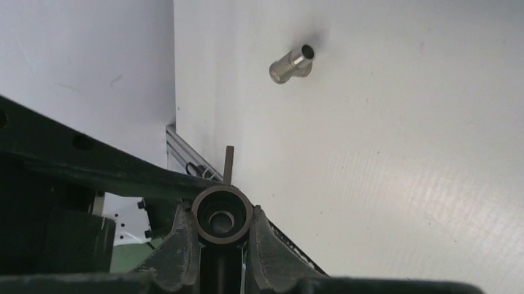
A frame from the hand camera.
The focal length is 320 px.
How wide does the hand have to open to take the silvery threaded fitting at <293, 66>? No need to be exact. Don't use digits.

One inch.

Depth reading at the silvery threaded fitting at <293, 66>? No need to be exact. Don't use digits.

Thirteen inches.

